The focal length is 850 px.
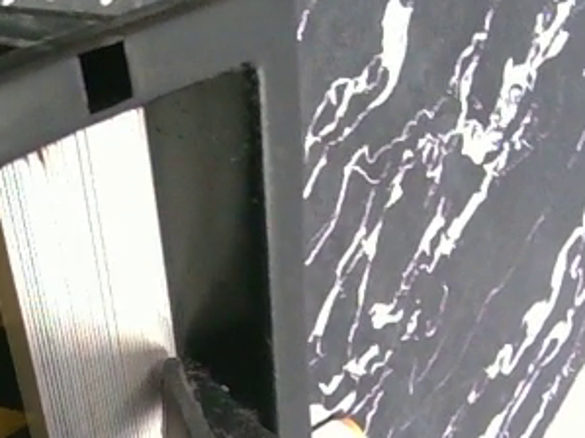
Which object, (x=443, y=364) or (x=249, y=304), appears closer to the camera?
(x=249, y=304)

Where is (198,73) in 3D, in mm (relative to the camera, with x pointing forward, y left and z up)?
(102, 11, 17)

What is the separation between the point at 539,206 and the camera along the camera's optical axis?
16.59 inches

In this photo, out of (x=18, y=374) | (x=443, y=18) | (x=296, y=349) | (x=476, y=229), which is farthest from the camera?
(x=476, y=229)

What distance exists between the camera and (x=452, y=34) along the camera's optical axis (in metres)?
0.317

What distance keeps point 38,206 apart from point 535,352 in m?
0.404

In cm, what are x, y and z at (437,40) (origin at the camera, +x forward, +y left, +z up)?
(31.0, -4.7, 6.0)

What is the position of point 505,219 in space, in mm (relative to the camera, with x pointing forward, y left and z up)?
(396, -89, -1)

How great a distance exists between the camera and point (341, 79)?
0.888 feet

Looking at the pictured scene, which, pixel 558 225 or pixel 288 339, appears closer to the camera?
pixel 288 339

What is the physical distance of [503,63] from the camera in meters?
0.355

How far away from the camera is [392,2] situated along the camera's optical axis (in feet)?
0.925

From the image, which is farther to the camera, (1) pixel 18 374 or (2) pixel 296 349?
(2) pixel 296 349

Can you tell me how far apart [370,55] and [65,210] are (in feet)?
0.602

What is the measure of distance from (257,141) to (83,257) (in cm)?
2.9

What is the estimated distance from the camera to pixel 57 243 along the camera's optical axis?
0.112 m

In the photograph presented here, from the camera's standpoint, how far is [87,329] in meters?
0.122

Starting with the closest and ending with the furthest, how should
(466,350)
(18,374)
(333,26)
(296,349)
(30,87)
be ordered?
(30,87)
(18,374)
(296,349)
(333,26)
(466,350)

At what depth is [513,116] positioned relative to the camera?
37.4 centimetres

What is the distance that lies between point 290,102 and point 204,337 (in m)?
0.043

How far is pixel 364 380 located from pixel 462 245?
0.073m

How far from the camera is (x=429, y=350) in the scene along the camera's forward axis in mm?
371
